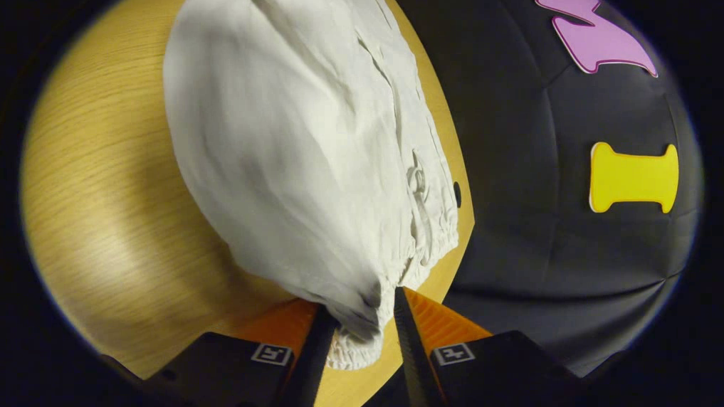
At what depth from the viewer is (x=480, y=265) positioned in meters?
0.51

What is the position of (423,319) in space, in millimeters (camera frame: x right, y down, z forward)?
(31, 67, 99)

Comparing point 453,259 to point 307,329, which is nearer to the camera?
point 307,329

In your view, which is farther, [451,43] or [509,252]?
[509,252]

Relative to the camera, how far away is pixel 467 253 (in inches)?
21.17

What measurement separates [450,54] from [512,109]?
0.19 metres

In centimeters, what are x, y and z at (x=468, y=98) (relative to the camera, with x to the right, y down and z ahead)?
(22.8, -24.8, 39.6)

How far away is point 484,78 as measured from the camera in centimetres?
34.6

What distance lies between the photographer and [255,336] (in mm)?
75

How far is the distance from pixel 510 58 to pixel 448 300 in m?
0.63

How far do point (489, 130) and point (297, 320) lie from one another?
48.7 centimetres

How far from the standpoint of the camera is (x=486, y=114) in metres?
0.39

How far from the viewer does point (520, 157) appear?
380mm

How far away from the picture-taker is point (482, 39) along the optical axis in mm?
292

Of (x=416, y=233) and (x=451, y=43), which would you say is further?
(x=451, y=43)

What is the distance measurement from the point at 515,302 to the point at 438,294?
32.4 centimetres

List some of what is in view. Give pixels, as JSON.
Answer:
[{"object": "waist", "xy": [359, 345]}]

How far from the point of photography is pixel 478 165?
1.503 feet
